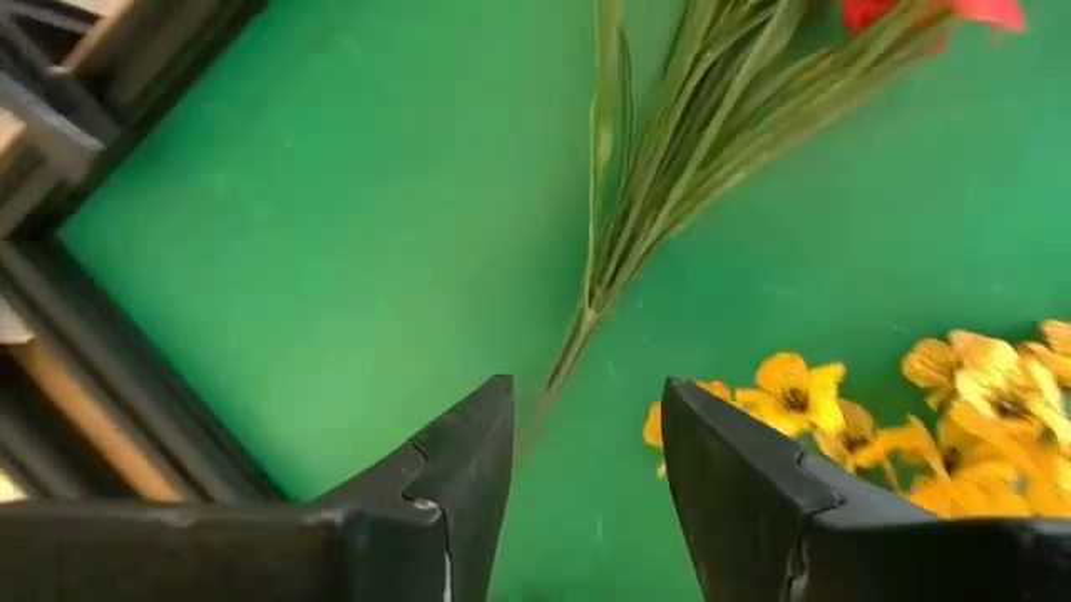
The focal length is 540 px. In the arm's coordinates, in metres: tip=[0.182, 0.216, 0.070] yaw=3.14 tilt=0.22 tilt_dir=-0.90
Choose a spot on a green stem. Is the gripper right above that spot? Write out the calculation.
Green stem: pixel (578, 326)
Going straight down, the gripper lands at: (602, 322)
Offset right in the image ≈ -0.009 m
Offset up in the image ≈ -0.002 m
Image right, in the arm's axes = (cos(yaw), sin(yaw)) = (cos(3.14), sin(3.14)) = (-1.000, 0.002)
Image up, in the arm's axes = (-sin(yaw), cos(yaw)) = (-0.002, -1.000)
Move = offset right * image right + offset up * image up = -0.009 * (-1.000, 0.002) + (-0.002) * (-0.002, -1.000) = (0.009, 0.002) m
Goal = tip + move = (0.182, 0.216) + (0.009, 0.002) = (0.191, 0.218) m
Distance to move = sqrt(0.009^2 + 0.002^2) = 0.009 m
Lined up (within 0.02 m)? 0.009 < 0.02, so yes
